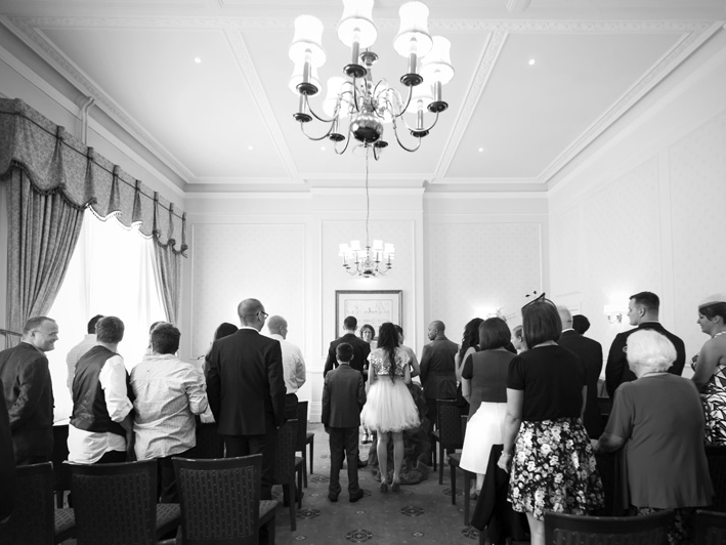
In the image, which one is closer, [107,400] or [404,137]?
[107,400]

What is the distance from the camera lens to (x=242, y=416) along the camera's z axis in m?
3.64

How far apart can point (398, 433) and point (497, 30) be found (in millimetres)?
3723

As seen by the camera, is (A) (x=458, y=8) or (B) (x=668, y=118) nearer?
(A) (x=458, y=8)

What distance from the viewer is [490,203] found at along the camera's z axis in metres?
9.83

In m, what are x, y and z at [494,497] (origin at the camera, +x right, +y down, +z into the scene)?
(0.67, 1.14, 2.73)

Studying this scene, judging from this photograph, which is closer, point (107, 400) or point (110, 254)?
point (107, 400)

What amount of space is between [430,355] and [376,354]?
1.29m

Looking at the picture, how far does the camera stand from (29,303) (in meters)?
4.67

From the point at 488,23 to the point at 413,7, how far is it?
5.96ft

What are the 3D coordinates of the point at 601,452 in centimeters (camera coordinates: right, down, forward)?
(113, 85, 257)

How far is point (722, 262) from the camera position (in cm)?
502

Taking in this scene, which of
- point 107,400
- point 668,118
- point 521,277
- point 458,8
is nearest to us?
point 107,400

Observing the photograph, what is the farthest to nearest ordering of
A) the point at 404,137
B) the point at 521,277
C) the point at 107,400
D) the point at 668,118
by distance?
the point at 521,277, the point at 404,137, the point at 668,118, the point at 107,400

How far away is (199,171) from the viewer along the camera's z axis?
911 cm

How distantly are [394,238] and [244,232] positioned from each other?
2735mm

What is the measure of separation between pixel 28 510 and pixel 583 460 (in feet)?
8.31

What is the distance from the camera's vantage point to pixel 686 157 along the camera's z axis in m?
5.56

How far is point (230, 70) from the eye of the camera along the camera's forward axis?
5473 millimetres

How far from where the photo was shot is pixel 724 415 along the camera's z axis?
10.7 feet

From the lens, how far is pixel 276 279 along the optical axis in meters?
9.61

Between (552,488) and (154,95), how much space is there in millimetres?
5690

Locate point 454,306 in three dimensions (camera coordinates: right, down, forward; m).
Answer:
(1.62, 0.61, 9.57)
